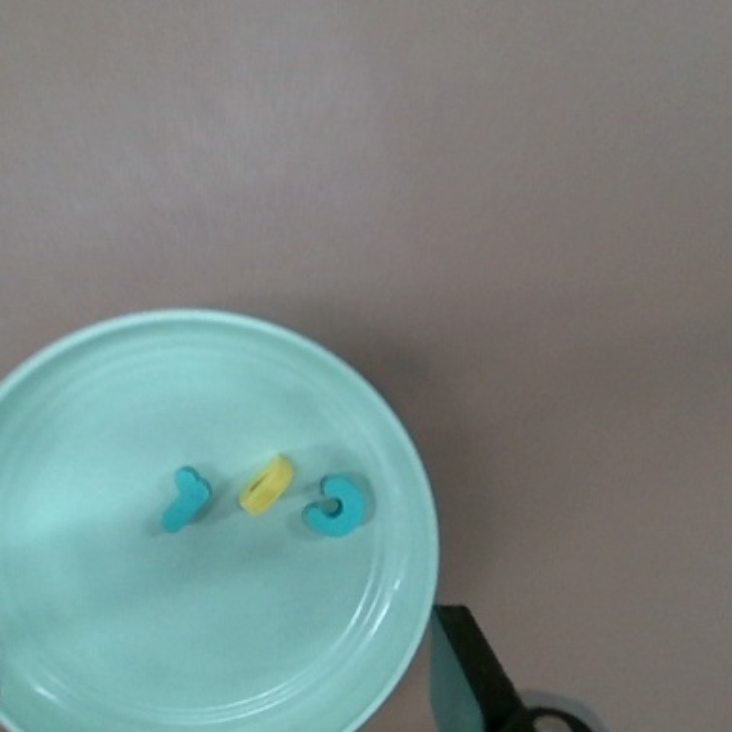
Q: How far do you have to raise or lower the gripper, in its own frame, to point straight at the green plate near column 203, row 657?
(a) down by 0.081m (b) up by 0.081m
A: a
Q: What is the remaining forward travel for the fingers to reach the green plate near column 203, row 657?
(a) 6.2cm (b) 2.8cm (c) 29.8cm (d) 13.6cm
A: d
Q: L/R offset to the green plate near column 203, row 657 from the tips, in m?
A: Left by 0.014m.
